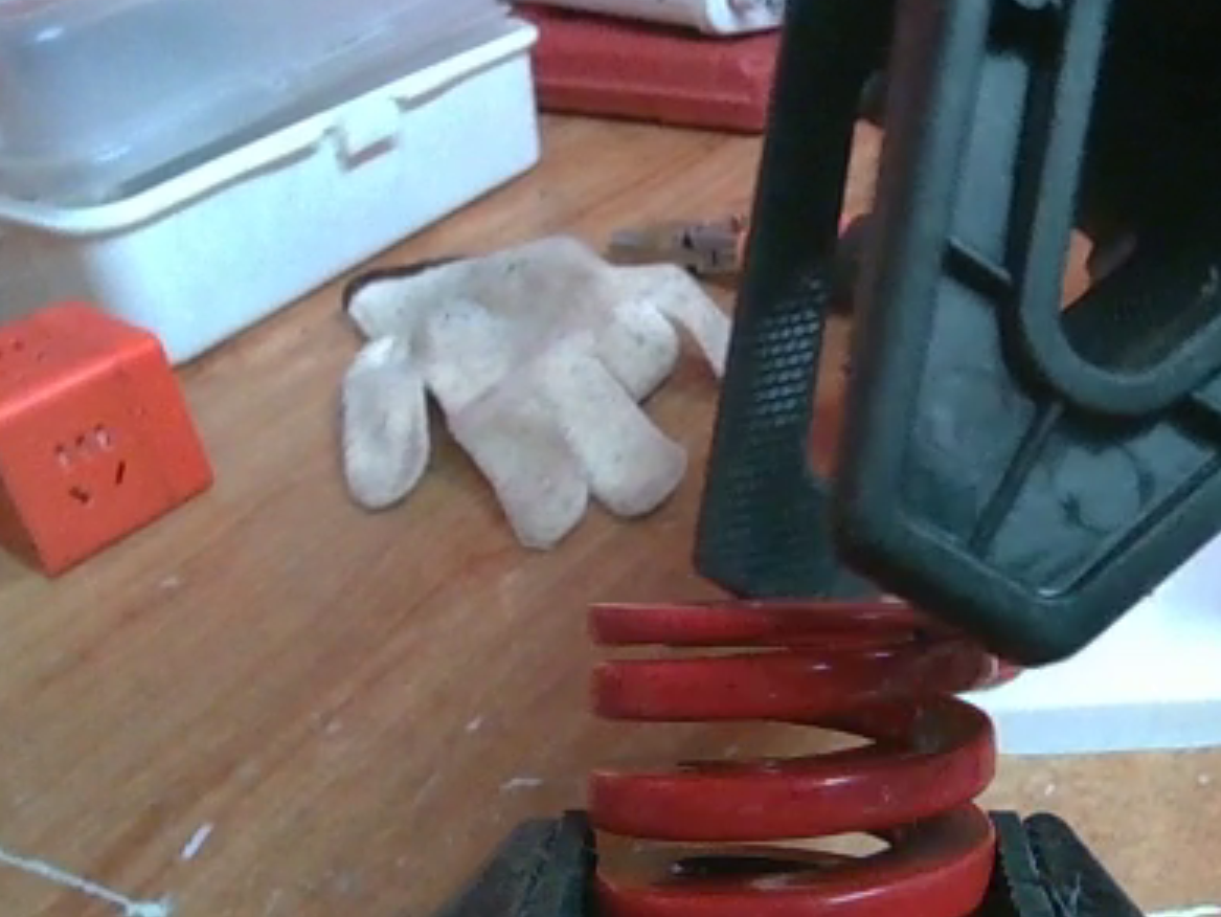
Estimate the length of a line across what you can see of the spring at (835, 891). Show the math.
Actual size: about 2.5 cm
Edge pixels: (597, 891), (987, 891)
Size in pixels = 987 - 597 = 390 px
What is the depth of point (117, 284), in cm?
45.8
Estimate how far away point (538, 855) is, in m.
0.082
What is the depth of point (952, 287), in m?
0.062
